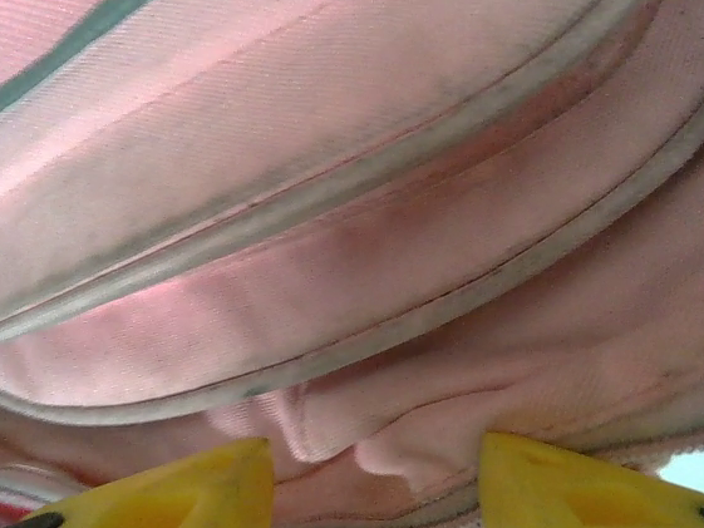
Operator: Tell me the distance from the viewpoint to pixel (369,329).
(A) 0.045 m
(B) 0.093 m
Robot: (B) 0.093 m
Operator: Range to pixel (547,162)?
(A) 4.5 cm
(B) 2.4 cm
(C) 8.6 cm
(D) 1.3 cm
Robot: (C) 8.6 cm
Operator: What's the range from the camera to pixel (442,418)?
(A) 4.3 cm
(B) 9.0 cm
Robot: (B) 9.0 cm
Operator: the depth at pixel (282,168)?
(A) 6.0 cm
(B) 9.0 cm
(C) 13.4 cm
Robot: (B) 9.0 cm
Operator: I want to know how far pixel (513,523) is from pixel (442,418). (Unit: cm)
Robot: 2.3 cm
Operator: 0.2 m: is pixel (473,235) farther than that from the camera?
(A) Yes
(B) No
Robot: (B) No
